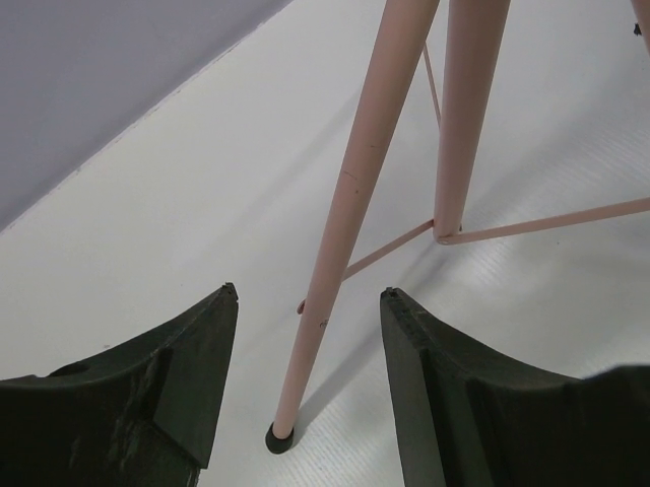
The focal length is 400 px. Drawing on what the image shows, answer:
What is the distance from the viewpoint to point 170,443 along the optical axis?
0.085 metres

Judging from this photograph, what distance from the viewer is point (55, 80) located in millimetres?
380

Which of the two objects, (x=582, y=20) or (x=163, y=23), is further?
(x=163, y=23)

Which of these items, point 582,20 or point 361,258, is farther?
point 582,20

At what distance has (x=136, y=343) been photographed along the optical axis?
0.092 meters

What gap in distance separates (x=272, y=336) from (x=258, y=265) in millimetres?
65

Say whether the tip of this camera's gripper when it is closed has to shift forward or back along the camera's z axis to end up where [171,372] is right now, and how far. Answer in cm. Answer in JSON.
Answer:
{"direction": "back", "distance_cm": 6.5}

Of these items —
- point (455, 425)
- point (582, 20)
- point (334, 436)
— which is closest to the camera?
point (455, 425)

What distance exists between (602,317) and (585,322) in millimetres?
12

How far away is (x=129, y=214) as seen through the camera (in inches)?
16.04

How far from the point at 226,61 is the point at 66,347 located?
348mm

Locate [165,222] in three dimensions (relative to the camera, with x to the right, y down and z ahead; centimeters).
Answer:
(-16.1, -2.6, 39.4)

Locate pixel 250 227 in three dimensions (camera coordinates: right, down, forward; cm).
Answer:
(-7.2, -1.9, 37.1)

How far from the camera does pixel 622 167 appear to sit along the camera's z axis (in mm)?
318

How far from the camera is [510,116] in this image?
1.170ft

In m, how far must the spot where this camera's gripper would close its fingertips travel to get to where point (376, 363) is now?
0.175

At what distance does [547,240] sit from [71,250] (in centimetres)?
44.8

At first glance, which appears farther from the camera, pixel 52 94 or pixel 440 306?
pixel 52 94

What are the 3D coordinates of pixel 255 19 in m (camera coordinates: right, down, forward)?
(-0.086, -0.272, 0.469)

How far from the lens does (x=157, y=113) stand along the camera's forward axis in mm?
453

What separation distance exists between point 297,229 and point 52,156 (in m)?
0.289

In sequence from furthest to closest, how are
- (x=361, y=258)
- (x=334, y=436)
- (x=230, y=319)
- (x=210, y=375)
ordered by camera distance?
1. (x=361, y=258)
2. (x=334, y=436)
3. (x=230, y=319)
4. (x=210, y=375)

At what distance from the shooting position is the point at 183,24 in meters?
0.424

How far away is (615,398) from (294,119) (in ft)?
1.324

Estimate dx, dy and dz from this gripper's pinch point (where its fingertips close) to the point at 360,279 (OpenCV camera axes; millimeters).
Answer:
(33, 7, 182)

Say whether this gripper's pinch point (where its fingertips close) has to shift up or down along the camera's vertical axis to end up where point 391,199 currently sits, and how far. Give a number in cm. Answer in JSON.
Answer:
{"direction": "up", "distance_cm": 6.2}

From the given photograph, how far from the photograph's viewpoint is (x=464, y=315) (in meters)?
0.303
